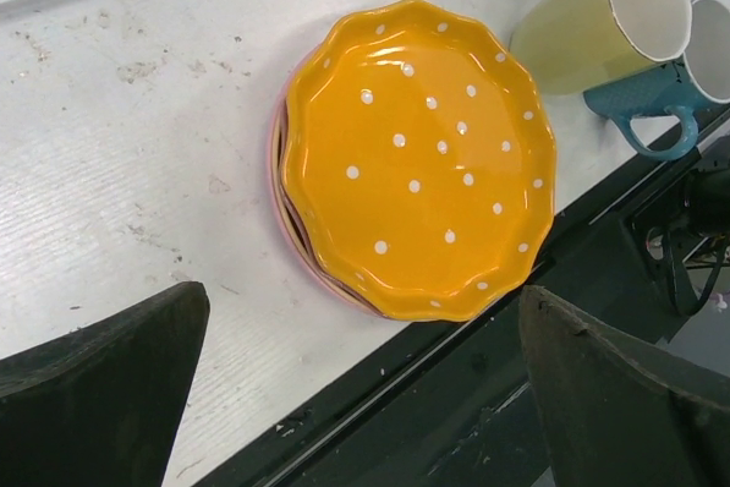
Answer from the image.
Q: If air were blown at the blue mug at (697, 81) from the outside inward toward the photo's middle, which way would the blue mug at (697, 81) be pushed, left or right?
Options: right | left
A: left
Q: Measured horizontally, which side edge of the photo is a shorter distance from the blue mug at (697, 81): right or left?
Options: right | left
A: right
